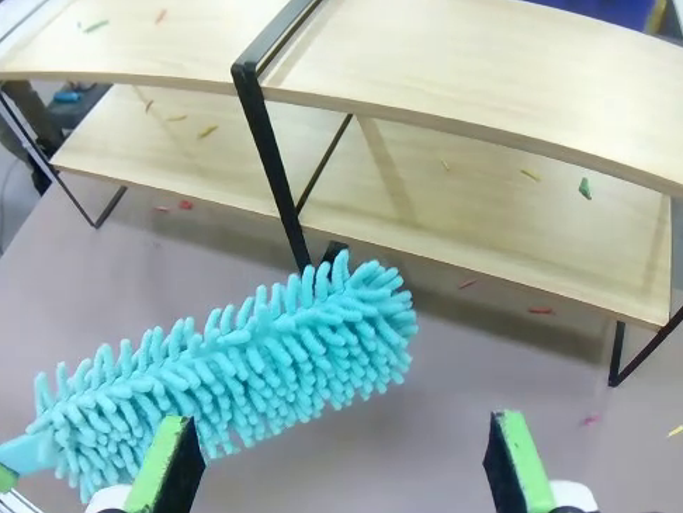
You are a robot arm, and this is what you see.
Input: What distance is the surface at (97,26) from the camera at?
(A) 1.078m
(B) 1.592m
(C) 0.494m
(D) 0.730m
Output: C
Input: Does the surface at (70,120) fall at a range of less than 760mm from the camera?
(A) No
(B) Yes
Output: A
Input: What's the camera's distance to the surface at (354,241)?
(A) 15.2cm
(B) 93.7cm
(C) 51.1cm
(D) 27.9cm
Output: C
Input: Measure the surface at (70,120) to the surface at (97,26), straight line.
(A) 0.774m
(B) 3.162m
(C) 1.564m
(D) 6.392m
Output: C
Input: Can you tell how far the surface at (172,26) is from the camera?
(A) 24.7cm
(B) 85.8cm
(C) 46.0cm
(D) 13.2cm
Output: C
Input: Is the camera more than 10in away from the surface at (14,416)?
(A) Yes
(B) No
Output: A
